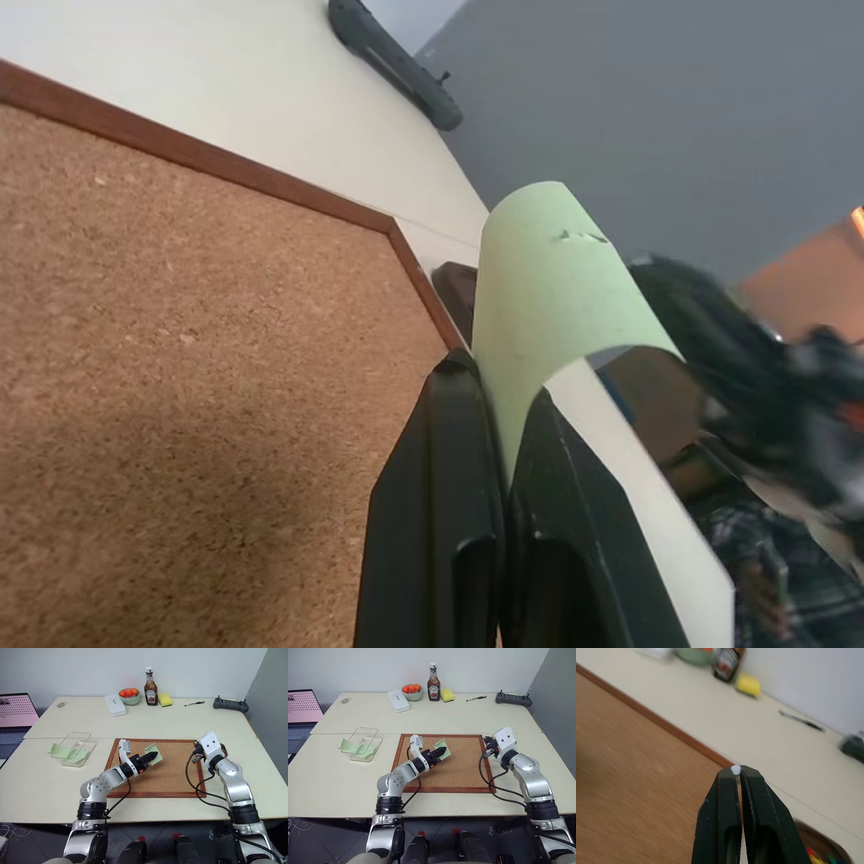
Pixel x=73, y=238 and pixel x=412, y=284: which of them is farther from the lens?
Pixel x=412, y=284.
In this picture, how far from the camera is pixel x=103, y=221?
154 millimeters.
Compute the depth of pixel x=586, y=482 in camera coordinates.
63 millimeters.
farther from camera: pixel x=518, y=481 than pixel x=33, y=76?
No.
